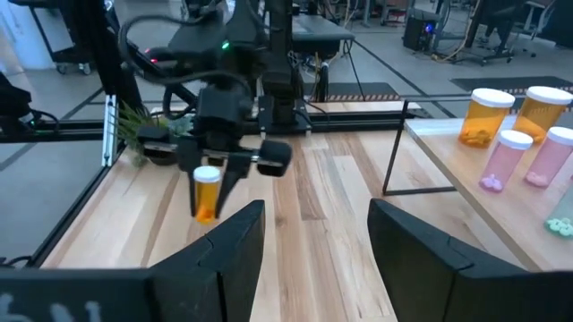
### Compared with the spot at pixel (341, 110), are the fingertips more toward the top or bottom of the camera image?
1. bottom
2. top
1.

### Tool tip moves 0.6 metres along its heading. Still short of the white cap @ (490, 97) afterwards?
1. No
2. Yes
1.

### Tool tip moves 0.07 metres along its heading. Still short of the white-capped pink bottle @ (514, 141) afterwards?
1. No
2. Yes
2.

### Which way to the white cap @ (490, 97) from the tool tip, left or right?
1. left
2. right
2.

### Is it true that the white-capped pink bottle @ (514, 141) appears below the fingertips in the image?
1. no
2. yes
1.

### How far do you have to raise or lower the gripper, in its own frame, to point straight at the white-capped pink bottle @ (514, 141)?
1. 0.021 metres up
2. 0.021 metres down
2.

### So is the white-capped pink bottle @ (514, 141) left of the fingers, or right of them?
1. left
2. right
2.

